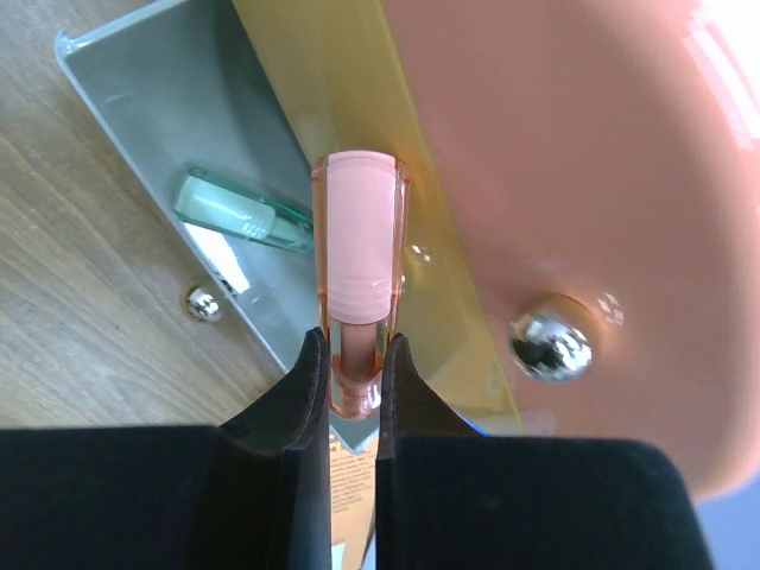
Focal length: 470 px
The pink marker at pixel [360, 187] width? 24 mm.
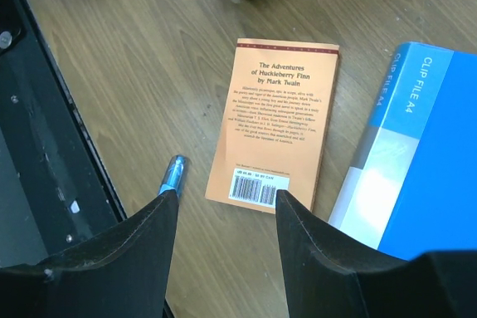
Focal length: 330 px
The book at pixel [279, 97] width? 106 mm.
